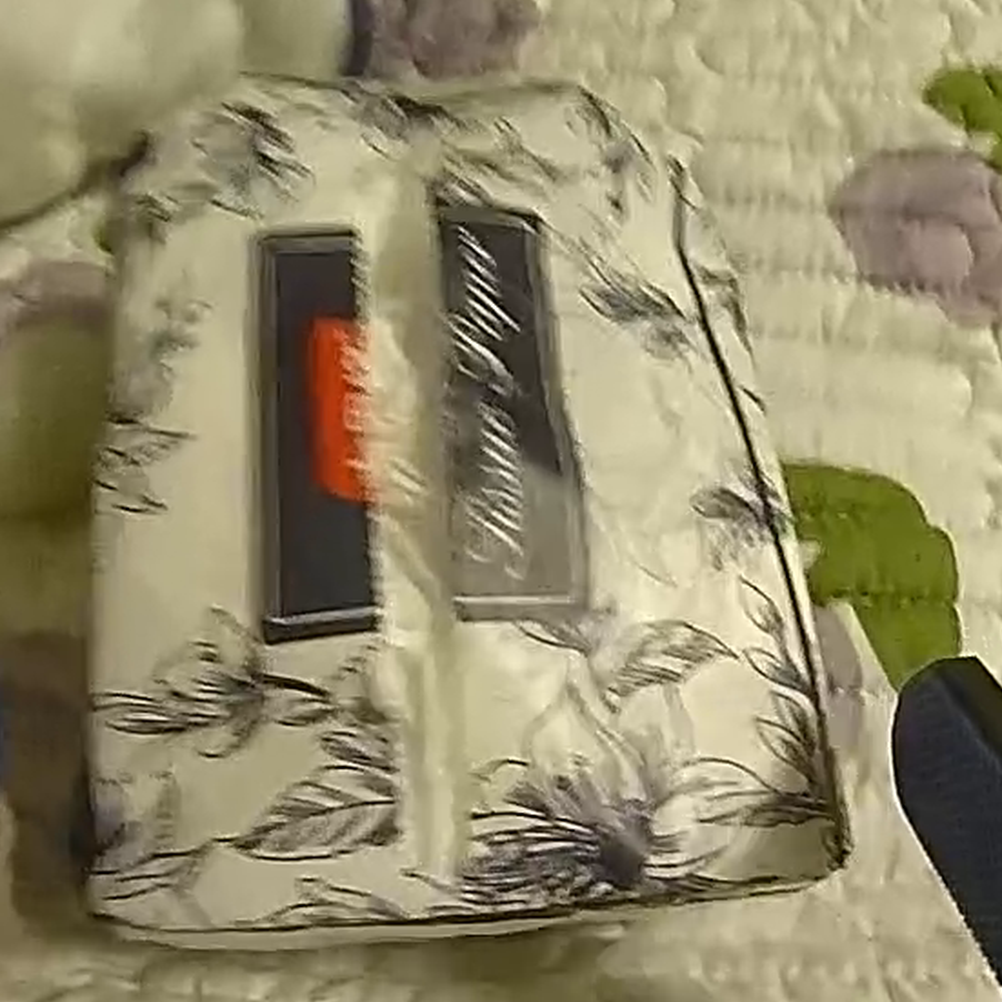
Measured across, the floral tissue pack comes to 0.081 m.
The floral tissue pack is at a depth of 0.116 m.
